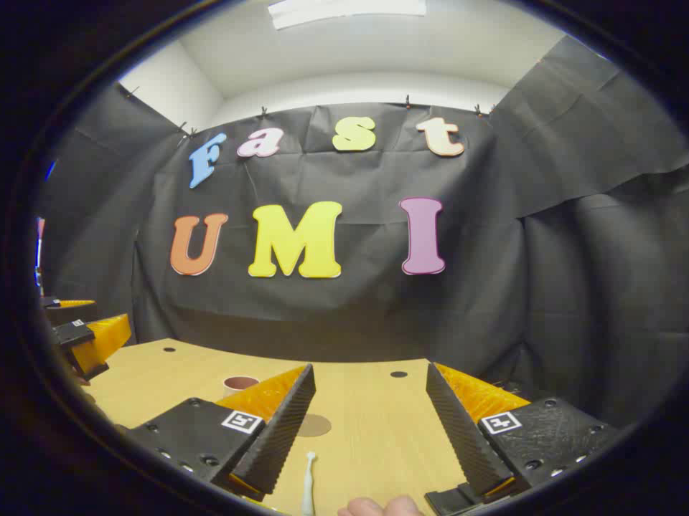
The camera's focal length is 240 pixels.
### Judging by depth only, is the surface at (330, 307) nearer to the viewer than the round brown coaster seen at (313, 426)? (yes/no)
No

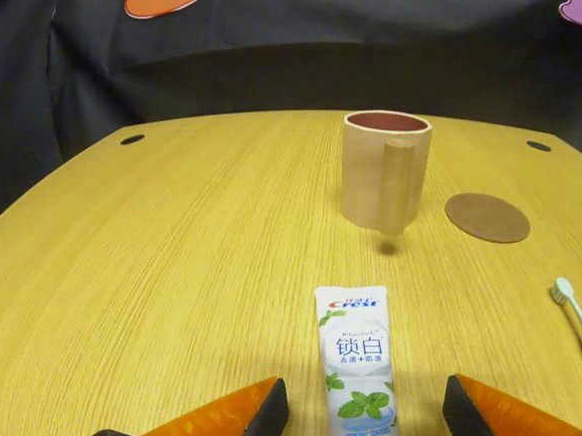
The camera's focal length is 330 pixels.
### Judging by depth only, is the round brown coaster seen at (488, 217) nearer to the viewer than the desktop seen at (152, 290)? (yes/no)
No

